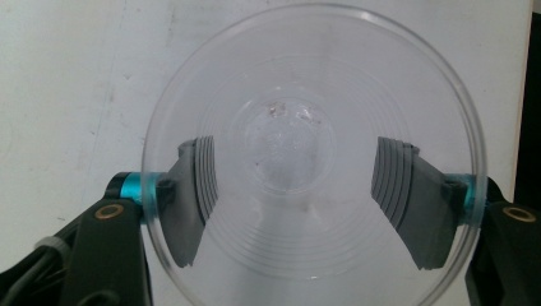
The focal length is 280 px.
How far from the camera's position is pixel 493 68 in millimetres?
201

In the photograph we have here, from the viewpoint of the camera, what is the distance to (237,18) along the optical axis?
0.207 metres

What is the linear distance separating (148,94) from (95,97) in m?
0.040

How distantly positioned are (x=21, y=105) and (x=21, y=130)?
1.9 centimetres

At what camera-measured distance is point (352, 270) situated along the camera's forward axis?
0.617 ft

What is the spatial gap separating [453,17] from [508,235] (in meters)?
0.204

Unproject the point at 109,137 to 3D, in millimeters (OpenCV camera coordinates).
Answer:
(-118, -12, 201)

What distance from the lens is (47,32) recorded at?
0.208m

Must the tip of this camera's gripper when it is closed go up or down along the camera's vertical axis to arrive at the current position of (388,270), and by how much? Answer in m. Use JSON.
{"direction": "down", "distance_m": 0.072}

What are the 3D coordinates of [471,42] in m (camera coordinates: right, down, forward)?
(0.149, -0.082, 0.203)

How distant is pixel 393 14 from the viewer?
0.206 metres

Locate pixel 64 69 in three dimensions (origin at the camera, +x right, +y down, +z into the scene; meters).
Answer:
(-0.155, -0.063, 0.206)

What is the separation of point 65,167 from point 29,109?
0.053m

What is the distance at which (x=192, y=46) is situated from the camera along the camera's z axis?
0.206m

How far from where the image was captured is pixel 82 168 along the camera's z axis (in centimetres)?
19.9

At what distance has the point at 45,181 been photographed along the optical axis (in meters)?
0.199

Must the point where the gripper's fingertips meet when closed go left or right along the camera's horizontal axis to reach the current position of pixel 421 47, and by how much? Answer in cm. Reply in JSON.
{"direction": "right", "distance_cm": 10.2}

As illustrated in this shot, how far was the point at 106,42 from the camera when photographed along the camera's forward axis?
20.7cm

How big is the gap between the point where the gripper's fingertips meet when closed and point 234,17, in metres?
0.149

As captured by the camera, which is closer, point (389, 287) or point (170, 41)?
point (389, 287)

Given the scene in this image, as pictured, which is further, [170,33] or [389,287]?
[170,33]

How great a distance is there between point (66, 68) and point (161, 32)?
0.076 metres

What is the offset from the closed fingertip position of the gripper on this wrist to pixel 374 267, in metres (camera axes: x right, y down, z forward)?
(0.061, 0.070, 0.074)

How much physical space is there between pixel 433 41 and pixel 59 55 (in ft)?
0.918
